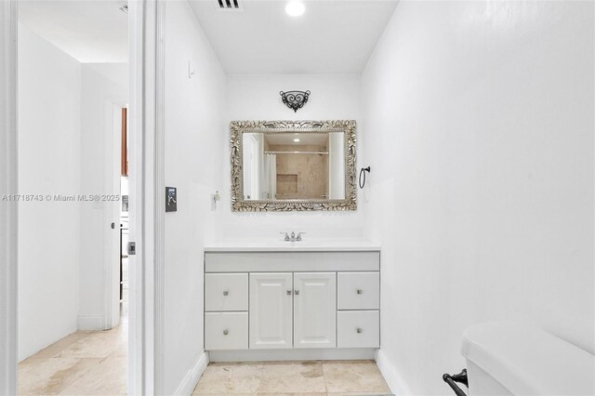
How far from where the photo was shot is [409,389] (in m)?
1.75

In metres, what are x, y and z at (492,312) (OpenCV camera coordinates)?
(0.60, 0.36, 1.02)

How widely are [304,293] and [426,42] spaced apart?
1745 mm

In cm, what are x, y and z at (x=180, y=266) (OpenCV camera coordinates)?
(-66, 38, 185)

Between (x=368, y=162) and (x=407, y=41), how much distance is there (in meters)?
1.10

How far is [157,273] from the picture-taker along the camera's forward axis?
1549 millimetres

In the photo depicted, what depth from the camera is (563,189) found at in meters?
0.76

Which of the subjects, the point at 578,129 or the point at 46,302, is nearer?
the point at 578,129

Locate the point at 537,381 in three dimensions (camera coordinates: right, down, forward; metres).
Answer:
(0.41, 0.31, 0.56)

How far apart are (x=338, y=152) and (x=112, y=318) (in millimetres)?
2117

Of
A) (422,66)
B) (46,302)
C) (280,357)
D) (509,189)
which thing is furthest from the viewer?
(280,357)

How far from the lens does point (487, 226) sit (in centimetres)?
104

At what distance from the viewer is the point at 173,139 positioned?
172 centimetres

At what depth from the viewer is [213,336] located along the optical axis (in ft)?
7.66

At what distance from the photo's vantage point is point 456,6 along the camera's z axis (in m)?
1.23

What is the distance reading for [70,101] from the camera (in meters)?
1.20

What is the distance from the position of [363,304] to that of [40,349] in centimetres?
185

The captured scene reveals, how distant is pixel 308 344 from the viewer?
238 centimetres

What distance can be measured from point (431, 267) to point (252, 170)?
1.89m

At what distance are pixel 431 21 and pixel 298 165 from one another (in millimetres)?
1696

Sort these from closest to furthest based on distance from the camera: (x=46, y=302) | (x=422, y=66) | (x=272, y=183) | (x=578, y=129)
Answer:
(x=578, y=129) < (x=46, y=302) < (x=422, y=66) < (x=272, y=183)

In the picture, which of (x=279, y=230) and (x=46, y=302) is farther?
(x=279, y=230)

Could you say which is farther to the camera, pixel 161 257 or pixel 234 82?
pixel 234 82
